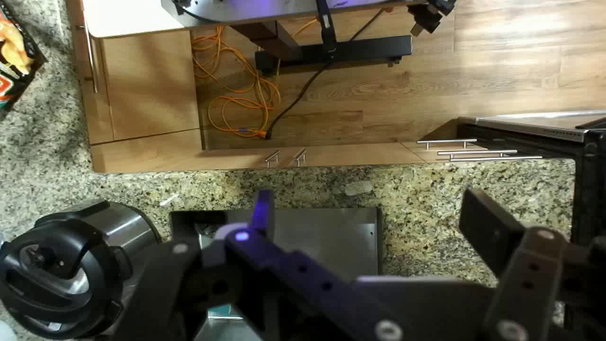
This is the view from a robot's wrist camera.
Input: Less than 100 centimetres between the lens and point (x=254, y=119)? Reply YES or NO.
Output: NO
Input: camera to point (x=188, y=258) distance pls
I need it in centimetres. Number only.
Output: 10
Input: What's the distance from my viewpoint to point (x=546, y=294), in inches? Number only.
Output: 3
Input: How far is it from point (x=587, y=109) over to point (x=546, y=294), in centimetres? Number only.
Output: 178
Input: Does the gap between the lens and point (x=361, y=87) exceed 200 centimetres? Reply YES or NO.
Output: NO
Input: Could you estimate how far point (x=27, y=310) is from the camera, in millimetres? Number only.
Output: 616
